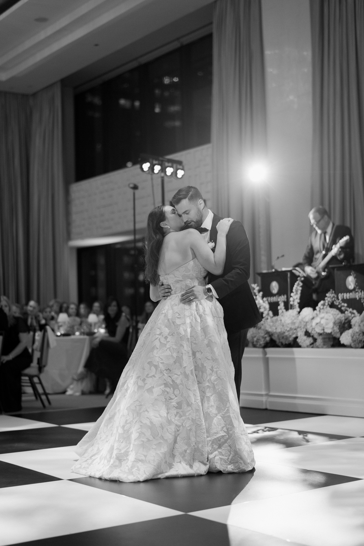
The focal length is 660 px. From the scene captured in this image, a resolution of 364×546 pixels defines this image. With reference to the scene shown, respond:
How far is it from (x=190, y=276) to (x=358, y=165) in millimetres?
4412

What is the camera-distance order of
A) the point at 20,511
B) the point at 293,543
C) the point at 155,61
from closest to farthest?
the point at 293,543, the point at 20,511, the point at 155,61

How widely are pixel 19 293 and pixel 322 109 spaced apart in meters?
7.30

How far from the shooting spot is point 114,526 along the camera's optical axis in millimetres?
2297

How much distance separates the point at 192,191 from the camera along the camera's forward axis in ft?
11.4

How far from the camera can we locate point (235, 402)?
3311mm

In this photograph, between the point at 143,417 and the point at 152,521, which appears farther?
the point at 143,417

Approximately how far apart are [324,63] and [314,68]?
0.15 metres

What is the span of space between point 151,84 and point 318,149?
4853 millimetres

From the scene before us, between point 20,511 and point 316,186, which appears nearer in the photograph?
point 20,511

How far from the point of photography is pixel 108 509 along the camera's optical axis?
2.53m

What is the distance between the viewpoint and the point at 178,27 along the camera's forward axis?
1048 cm

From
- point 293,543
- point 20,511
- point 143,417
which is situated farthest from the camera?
point 143,417

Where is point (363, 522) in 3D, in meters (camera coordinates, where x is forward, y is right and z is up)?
(2.30, 0.63, -0.87)

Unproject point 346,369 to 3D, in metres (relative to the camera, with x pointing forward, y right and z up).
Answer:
(5.16, 1.28, -0.75)

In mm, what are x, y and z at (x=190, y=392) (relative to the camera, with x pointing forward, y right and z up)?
(3223, 40, -583)

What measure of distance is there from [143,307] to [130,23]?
5.05 metres

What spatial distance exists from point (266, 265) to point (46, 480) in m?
5.84

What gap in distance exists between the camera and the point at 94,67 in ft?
40.1

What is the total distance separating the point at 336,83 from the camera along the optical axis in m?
7.59

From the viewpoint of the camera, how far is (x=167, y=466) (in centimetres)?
309

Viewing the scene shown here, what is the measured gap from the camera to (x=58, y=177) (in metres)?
12.6

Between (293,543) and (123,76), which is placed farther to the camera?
(123,76)
